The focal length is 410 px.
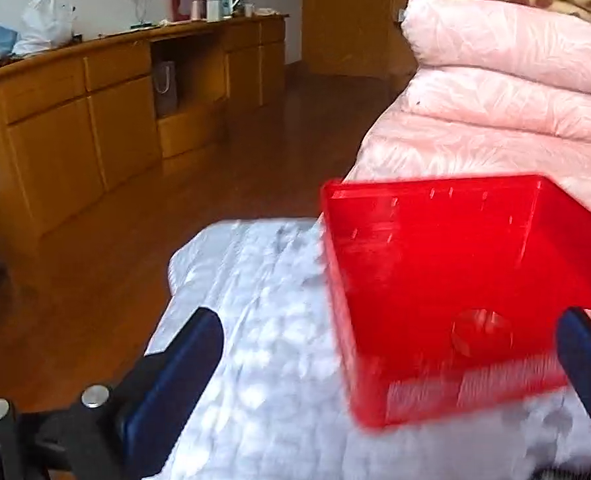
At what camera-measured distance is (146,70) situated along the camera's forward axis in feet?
5.225

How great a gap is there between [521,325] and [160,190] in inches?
63.15

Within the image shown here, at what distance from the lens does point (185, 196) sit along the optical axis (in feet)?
5.342

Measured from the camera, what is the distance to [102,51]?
4.390 ft

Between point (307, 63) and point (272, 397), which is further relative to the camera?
point (307, 63)

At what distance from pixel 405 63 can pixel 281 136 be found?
6.297 feet

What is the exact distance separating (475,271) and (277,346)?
0.197 meters

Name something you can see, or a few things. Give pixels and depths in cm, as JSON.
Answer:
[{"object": "bed", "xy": [519, 158], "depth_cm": 74.5}, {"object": "red tray", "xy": [492, 336], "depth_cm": 28.4}, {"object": "quilted cloth", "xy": [269, 427], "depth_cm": 24.2}]

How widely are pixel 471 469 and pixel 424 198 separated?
27.0cm

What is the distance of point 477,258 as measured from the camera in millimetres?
374

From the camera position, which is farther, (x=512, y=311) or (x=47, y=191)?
(x=47, y=191)

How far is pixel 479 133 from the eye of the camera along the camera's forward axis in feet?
2.773

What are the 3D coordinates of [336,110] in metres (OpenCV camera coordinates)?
(0.263, -0.875, 2.655)

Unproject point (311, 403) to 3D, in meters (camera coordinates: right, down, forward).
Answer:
(0.007, 0.108, 0.256)

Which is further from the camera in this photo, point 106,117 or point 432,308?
point 106,117

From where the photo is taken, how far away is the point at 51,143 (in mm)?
1245

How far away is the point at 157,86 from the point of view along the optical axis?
1.732m

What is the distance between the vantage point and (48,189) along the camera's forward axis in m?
1.280
